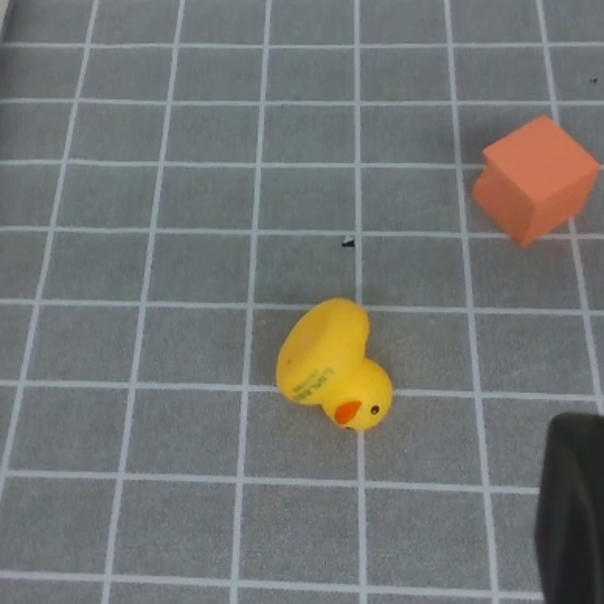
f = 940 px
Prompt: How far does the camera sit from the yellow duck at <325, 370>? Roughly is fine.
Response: 37 cm

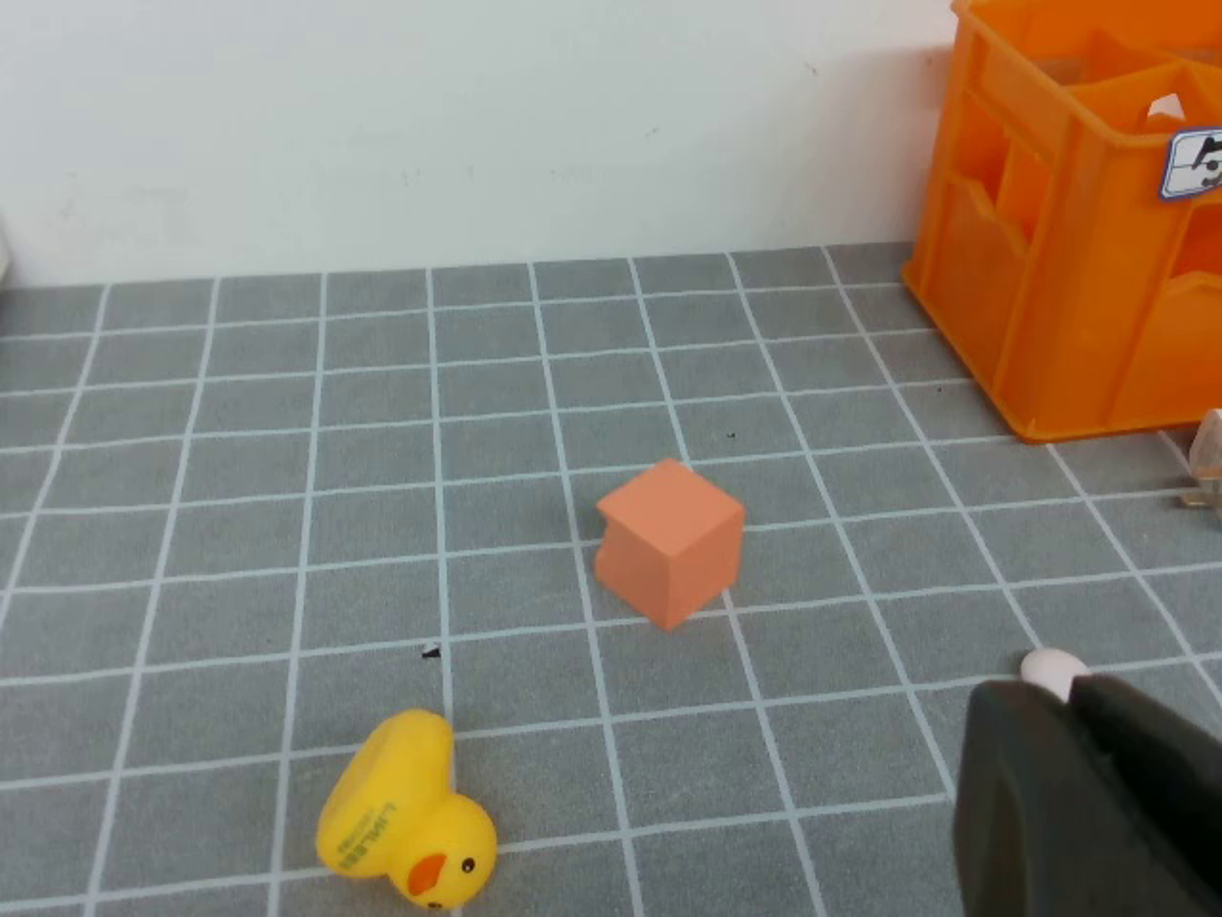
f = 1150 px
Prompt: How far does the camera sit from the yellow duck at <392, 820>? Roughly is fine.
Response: 30 cm

